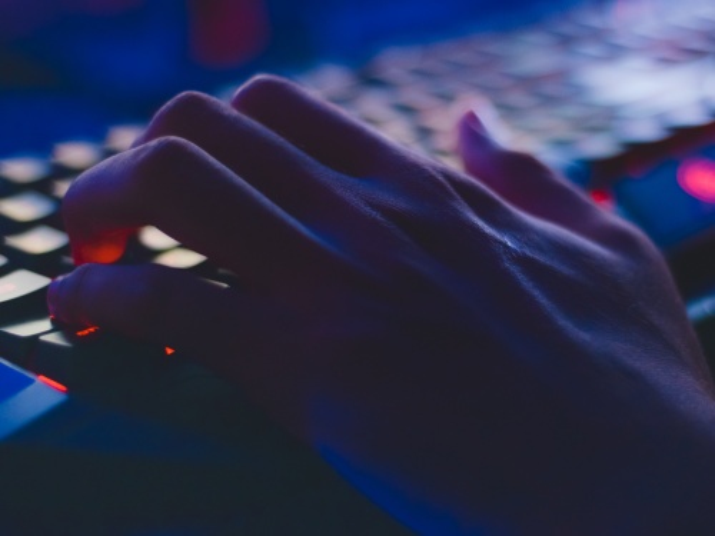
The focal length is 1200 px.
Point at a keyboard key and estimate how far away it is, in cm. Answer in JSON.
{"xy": [39, 249], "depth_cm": 30.7}
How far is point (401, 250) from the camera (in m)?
0.30
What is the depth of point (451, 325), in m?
0.29
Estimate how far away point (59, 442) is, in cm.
26.0
